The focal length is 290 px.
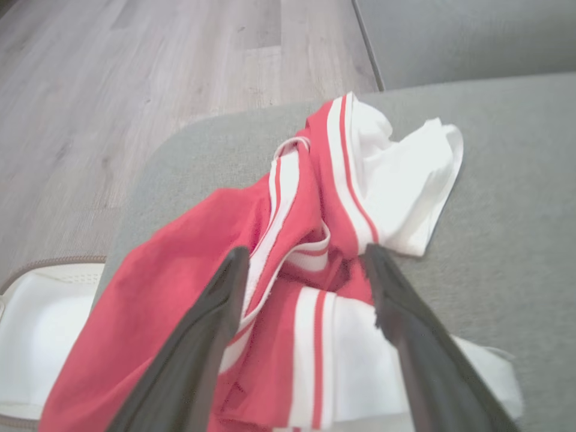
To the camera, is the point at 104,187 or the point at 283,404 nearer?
the point at 283,404

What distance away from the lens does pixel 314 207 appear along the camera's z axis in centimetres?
15.0

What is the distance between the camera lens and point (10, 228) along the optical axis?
2.679 feet

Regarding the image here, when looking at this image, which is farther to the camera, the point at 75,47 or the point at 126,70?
the point at 75,47

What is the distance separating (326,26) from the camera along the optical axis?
1083 mm

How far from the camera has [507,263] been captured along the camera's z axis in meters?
0.167

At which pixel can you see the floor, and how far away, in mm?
[100, 90], 1093 mm

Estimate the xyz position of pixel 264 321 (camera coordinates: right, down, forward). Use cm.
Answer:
(-1.0, 4.7, 13.0)

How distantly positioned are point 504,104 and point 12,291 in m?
0.755

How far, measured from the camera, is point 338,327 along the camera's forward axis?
122 mm

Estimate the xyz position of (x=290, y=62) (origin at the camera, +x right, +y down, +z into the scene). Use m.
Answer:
(0.008, -0.515, 0.999)

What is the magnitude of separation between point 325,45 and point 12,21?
180.0 cm

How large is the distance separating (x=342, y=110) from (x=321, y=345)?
163 mm

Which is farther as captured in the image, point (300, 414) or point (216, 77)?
point (216, 77)

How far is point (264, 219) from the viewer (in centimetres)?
16.7

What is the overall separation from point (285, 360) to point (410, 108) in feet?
0.789

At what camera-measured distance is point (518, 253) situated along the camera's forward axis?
0.552ft

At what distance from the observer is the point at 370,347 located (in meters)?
0.116
